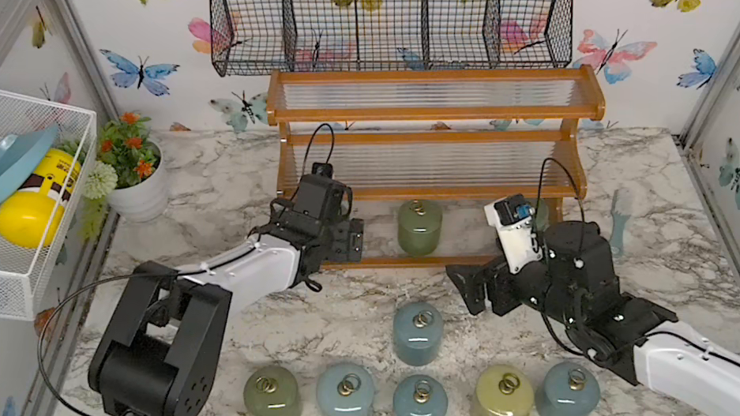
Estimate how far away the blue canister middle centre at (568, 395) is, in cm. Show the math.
Endpoints: (537, 395), (600, 395)
Actual span ≈ 8.6 cm
Span in the image = 600 - 537 = 63 px
Focal length ≈ 600 px
Depth = focal length × actual span / span in the image = 600 × 8.6 / 63 = 81.9 cm
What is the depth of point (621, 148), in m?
1.226
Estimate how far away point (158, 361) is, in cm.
51.9
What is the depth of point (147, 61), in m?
1.124
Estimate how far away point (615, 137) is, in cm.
124.9
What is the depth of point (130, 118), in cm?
100.3
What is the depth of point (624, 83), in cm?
116.5
